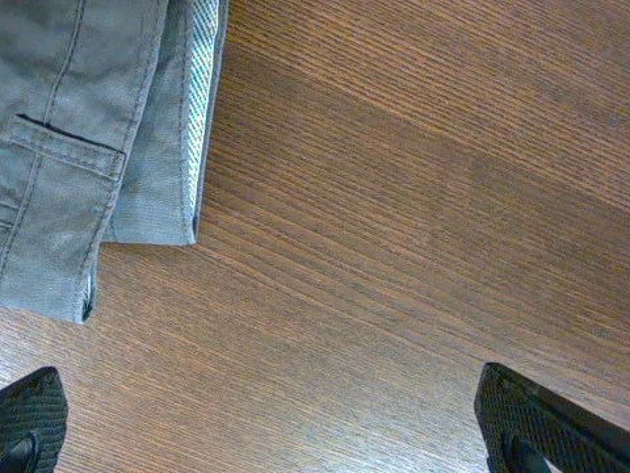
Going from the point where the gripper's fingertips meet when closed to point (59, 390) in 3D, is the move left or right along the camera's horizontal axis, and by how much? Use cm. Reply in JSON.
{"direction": "left", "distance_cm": 4.6}

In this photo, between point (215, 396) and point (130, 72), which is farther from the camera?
point (215, 396)

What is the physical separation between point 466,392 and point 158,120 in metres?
0.206

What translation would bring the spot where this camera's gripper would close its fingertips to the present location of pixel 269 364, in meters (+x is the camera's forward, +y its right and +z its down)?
(0.132, -0.014, 0.034)

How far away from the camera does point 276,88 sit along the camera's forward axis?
211mm

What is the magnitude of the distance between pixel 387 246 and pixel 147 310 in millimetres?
130

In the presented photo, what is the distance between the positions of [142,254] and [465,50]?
191 millimetres

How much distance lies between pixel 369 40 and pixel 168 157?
11.5 centimetres

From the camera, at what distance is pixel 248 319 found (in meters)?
0.223

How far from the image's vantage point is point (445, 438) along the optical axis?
238 millimetres

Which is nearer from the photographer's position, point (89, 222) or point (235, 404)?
point (89, 222)

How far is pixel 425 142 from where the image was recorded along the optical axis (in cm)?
21.9

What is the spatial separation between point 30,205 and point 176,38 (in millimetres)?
90

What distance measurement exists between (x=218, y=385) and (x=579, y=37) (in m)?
0.253

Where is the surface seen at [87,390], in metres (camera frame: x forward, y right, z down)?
(0.221, -0.125, 0.084)

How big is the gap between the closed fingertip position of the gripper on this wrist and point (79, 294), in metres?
0.115

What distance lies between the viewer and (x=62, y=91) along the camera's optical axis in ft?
0.525

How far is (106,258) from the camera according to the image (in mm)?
214

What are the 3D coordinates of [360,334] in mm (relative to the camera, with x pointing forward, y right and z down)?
(228, 23, 52)

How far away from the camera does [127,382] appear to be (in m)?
0.222

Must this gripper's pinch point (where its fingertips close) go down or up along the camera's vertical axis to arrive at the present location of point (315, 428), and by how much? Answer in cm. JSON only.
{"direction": "down", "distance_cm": 7.1}

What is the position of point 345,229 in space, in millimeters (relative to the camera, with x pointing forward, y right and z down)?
(221, 15, -4)

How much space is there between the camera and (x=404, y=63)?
0.214m

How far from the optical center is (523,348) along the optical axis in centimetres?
23.6

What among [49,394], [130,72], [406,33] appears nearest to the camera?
[49,394]

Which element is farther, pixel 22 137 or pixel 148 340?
pixel 148 340

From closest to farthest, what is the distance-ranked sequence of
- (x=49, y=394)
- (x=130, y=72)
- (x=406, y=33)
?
(x=49, y=394) → (x=130, y=72) → (x=406, y=33)
